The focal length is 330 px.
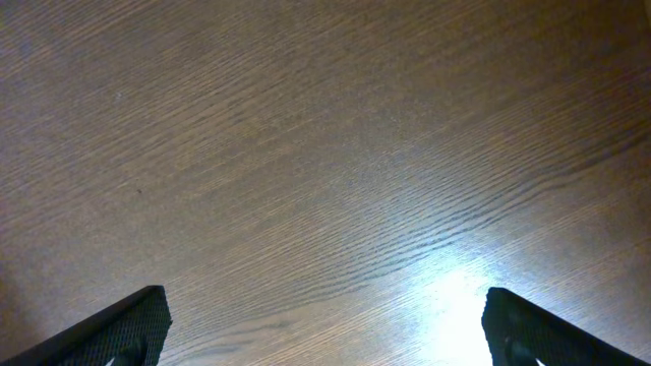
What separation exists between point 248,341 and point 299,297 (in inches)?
2.39

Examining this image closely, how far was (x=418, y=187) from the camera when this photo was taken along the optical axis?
275 mm

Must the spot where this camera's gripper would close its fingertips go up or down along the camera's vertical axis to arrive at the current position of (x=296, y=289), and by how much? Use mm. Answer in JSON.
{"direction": "down", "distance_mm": 58}

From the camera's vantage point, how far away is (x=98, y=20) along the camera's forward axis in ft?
0.783

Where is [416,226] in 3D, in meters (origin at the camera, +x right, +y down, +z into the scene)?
(0.080, 0.038, 0.281)

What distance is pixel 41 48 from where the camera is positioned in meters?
0.240

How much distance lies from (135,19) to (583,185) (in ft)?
1.269

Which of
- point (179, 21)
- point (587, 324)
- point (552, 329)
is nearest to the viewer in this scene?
point (552, 329)

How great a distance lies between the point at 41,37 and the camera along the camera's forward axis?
0.238 m

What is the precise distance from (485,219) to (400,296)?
0.100 m

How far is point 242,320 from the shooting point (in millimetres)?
286

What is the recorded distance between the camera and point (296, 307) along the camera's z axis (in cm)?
28.7

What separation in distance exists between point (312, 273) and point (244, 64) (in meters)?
0.179

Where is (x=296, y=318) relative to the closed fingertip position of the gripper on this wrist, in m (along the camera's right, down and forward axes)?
(-0.023, 0.085, 0.194)

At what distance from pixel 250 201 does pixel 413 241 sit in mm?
142

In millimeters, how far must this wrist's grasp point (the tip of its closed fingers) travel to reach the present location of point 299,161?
179

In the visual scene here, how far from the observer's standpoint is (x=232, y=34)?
24.6 centimetres

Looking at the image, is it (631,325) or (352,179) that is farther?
(631,325)

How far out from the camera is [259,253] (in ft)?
0.908

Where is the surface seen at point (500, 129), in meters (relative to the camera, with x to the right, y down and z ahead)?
(0.147, -0.043, 0.271)

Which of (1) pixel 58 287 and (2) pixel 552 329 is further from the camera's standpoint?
(1) pixel 58 287

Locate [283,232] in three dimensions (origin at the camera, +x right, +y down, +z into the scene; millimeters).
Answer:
(-33, 42, 275)

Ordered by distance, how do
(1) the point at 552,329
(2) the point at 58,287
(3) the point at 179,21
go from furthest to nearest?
(2) the point at 58,287 > (3) the point at 179,21 > (1) the point at 552,329

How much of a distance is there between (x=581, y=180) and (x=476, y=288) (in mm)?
130

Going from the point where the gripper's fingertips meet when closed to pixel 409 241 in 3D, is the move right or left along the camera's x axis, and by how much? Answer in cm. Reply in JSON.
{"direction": "right", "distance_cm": 7.5}

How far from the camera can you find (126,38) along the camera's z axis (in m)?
0.242

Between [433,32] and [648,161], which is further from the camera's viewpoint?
[648,161]
